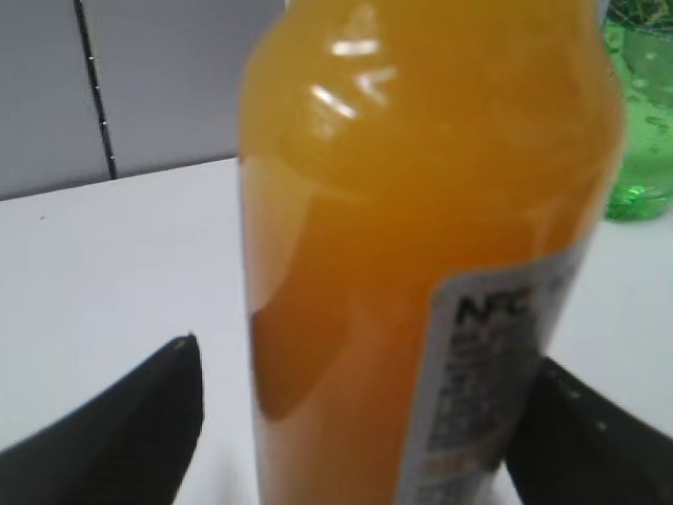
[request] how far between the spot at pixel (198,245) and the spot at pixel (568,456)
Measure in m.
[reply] 0.20 meters
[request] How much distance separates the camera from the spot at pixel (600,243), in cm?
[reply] 26 centimeters
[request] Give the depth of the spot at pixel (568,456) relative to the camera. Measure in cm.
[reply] 9 centimeters
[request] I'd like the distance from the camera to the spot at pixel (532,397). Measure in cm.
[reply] 10 centimeters
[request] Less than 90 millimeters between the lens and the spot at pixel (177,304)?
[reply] no
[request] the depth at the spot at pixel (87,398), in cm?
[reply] 18 centimeters
